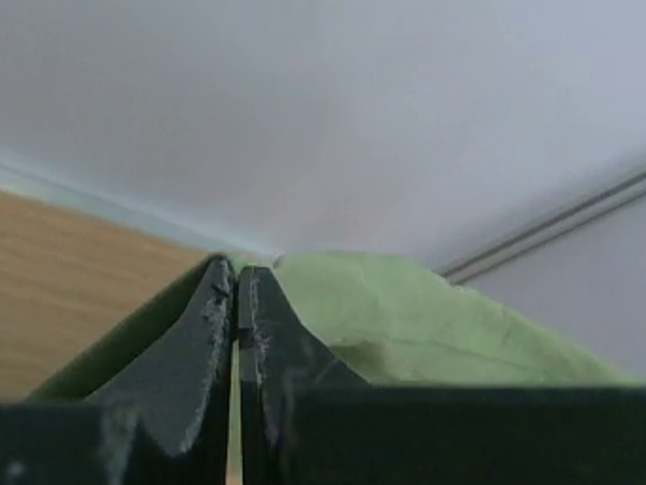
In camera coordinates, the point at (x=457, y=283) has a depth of 43.4in.
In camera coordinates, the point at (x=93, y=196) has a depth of 31.2in.
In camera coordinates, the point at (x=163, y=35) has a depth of 24.1in.
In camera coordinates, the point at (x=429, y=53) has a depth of 27.3in.
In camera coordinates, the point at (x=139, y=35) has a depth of 23.9in.
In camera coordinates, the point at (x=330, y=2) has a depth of 24.2in.
